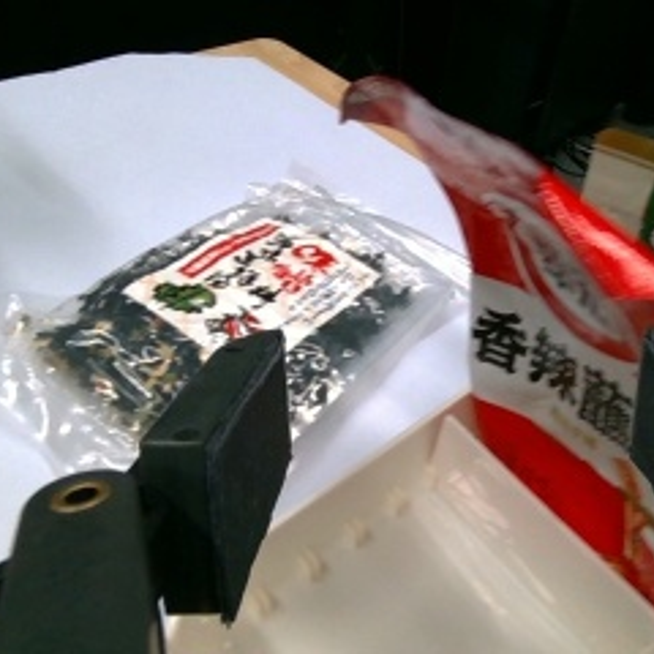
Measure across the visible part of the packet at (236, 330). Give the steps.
Physical size ≈ 26.8 cm
Edge pixels: (31, 425), (429, 242)
Size in pixels = √((429 - 31)² + (425 - 242)²) = 438 px
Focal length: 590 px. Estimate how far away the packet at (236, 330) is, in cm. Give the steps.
Depth = focal length × physical size / size in pixels = 590 × 26.8 / 438 = 36.1 cm
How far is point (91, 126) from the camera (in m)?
0.51
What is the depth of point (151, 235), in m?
0.42
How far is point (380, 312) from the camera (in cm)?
36.9
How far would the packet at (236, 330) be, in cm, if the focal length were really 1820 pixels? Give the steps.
Depth = focal length × physical size / size in pixels = 1820 × 26.8 / 438 = 111.4 cm
